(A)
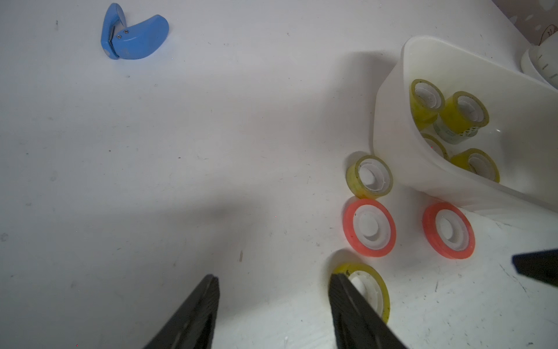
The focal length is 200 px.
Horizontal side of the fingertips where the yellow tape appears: right
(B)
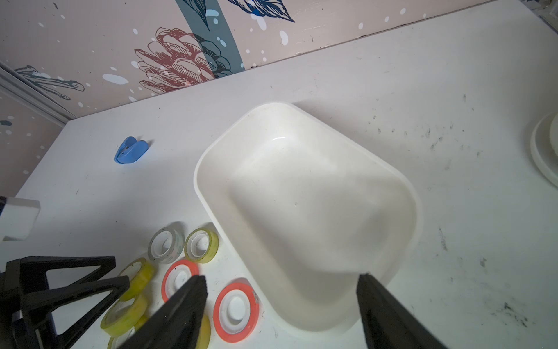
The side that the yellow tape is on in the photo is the left.
